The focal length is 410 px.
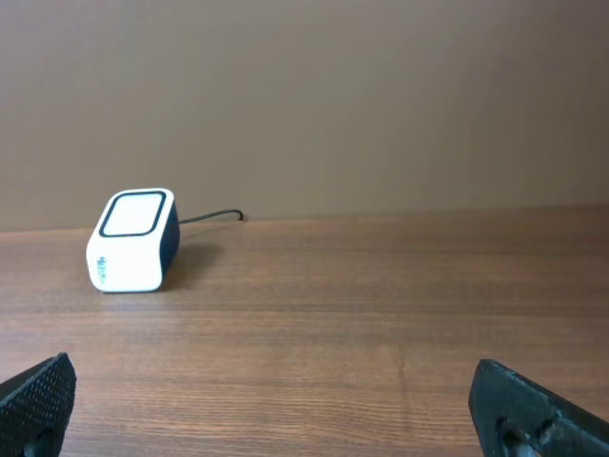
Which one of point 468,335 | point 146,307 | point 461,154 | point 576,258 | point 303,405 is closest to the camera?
point 303,405

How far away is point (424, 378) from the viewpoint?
1.104ft

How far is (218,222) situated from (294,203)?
12.3 cm

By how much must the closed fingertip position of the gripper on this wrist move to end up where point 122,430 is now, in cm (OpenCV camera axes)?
(-12.9, 11.8, 20.4)

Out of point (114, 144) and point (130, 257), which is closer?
point (130, 257)

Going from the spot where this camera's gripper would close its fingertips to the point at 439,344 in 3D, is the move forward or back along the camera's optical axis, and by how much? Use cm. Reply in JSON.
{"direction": "forward", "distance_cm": 27.6}

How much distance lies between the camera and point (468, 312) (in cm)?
41.0

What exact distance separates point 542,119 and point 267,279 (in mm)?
424

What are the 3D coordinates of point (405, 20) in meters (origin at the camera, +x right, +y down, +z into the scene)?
(0.125, -0.258, 0.519)

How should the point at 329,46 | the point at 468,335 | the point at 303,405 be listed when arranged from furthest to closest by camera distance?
1. the point at 329,46
2. the point at 468,335
3. the point at 303,405

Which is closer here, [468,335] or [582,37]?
[468,335]

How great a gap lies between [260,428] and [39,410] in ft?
0.81

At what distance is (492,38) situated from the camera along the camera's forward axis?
20.76 inches

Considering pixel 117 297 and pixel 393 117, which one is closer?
pixel 117 297

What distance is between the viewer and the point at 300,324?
1.326ft

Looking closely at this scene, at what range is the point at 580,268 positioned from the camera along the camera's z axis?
47.2 cm

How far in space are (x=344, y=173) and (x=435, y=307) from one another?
25.8 cm

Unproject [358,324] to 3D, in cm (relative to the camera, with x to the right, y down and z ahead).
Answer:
(5.1, 9.2, 40.1)

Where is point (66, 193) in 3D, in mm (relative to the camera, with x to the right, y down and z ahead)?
(-383, -56, 633)

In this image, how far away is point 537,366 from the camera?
0.34 metres

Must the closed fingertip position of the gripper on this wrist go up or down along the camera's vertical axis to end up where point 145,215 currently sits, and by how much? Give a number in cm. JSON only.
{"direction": "up", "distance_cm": 5.1}

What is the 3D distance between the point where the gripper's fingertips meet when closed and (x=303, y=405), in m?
0.24

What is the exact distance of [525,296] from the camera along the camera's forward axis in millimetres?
430

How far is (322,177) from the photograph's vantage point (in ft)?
2.01

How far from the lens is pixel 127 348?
0.38 m

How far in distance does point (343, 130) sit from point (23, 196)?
1.714 feet

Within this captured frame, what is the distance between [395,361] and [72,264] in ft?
1.45
